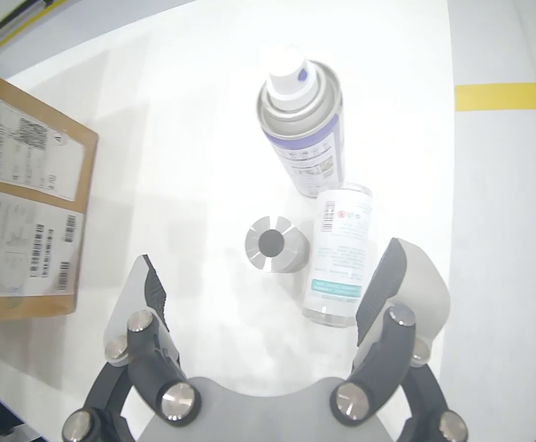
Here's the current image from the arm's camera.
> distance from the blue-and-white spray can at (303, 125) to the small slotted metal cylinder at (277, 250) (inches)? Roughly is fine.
3 inches.
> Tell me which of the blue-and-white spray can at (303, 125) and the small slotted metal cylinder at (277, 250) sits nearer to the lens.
The blue-and-white spray can.
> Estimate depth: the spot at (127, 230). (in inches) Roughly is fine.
11 inches.
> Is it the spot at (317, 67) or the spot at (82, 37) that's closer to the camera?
The spot at (317, 67).
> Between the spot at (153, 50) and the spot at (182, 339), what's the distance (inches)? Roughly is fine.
14 inches.
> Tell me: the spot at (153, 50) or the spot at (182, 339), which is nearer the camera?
The spot at (182, 339).
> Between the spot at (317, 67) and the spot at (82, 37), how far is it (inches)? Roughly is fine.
89 inches.
